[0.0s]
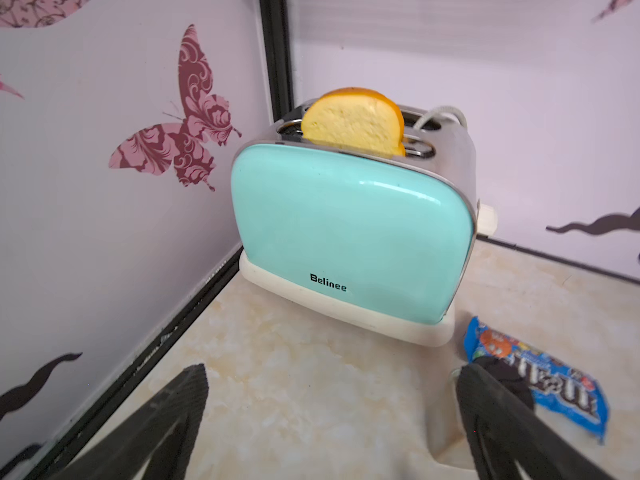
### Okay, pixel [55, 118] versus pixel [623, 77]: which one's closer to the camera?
Pixel [55, 118]

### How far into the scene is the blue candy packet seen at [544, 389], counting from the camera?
Around 26.0 cm

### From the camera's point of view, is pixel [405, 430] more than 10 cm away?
Yep

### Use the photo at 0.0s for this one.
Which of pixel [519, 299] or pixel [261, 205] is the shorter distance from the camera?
Pixel [261, 205]

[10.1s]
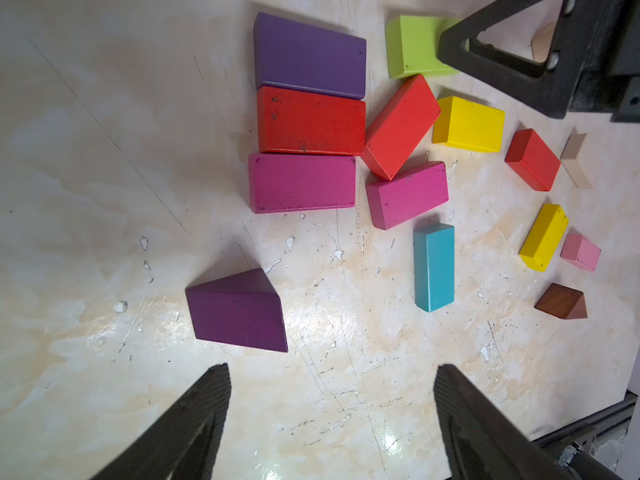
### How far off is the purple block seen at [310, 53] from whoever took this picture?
Around 13.7 cm

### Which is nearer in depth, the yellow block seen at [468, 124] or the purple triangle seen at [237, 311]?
The purple triangle

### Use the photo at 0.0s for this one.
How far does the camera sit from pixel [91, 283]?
Around 29.7 cm

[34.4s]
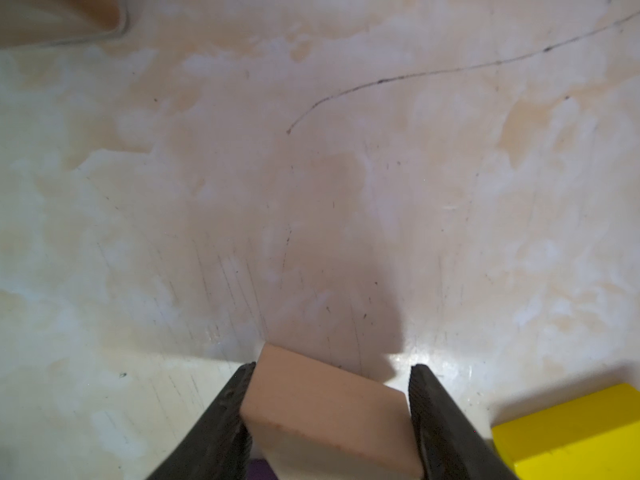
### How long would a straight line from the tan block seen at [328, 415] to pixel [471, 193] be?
Around 8.2 cm

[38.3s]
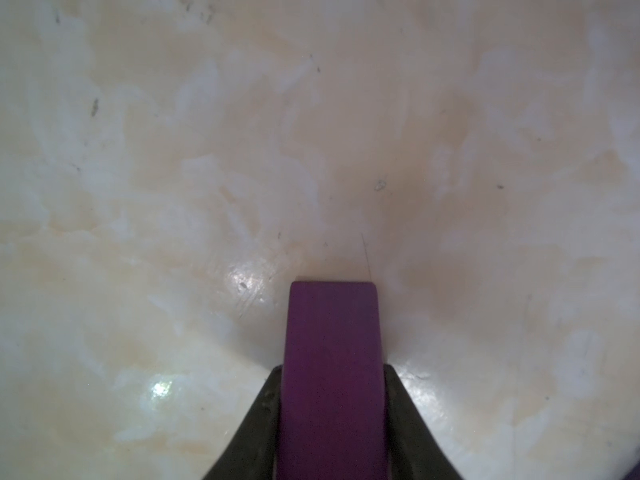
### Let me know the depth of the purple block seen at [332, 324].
Around 8.5 cm

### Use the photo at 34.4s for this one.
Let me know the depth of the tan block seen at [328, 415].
Around 7.8 cm

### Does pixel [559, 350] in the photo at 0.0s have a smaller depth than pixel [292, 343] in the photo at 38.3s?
Nope

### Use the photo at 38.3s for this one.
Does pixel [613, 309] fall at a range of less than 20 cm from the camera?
Yep

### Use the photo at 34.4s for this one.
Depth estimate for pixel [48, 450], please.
Around 11.6 cm

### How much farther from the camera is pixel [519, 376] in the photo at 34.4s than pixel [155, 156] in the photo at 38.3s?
2.3 cm

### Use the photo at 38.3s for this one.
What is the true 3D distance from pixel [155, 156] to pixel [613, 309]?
Around 15.7 cm

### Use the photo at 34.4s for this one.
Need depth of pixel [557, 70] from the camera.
Around 8.4 cm

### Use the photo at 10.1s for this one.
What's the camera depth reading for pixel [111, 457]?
Around 14.9 cm

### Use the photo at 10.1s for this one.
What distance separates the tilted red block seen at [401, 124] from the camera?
Around 16.7 cm

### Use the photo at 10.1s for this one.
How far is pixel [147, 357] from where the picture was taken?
Around 14.6 cm

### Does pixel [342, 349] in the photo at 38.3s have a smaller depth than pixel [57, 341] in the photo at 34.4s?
Yep

